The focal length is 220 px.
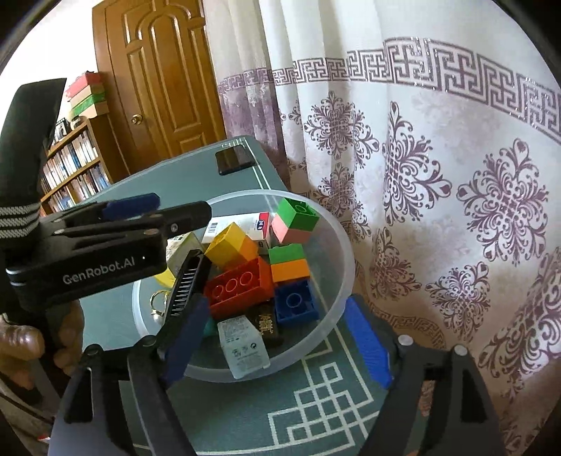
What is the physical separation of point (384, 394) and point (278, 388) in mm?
82

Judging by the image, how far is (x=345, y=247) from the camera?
0.192 meters

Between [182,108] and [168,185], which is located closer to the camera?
[168,185]

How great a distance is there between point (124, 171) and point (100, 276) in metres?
1.547

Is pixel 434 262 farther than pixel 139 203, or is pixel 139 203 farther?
pixel 434 262

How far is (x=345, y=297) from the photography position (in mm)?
157

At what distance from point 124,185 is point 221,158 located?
364 mm

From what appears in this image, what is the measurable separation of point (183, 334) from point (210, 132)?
1428 mm

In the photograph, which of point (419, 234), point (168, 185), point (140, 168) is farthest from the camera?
point (140, 168)

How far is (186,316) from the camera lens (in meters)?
0.087

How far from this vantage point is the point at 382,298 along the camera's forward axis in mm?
326

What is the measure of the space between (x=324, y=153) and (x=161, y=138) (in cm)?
123.6

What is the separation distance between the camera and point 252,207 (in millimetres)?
282

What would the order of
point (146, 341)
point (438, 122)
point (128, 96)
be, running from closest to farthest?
point (146, 341), point (438, 122), point (128, 96)

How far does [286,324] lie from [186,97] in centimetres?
142.2

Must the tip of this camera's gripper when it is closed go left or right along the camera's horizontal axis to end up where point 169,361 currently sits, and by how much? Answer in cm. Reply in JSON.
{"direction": "left", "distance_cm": 4.1}

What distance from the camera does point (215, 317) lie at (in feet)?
0.584

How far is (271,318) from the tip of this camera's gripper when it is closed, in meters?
0.045

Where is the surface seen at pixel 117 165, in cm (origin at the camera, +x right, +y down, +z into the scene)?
(-105.9, -49.7, 107.8)

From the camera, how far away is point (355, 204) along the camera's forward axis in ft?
1.244

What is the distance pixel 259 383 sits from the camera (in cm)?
14.2

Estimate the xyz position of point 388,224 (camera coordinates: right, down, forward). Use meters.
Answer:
(0.145, -0.020, 0.253)

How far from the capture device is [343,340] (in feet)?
0.533

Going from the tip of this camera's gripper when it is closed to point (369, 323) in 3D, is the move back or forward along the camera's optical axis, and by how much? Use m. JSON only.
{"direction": "back", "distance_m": 0.046}

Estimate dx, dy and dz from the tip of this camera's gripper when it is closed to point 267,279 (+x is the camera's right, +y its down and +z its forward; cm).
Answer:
(-0.9, -0.4, 4.8)

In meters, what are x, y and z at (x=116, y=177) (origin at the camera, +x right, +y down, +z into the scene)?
(-1.030, -0.404, 1.066)

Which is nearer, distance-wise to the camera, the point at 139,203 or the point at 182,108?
the point at 139,203
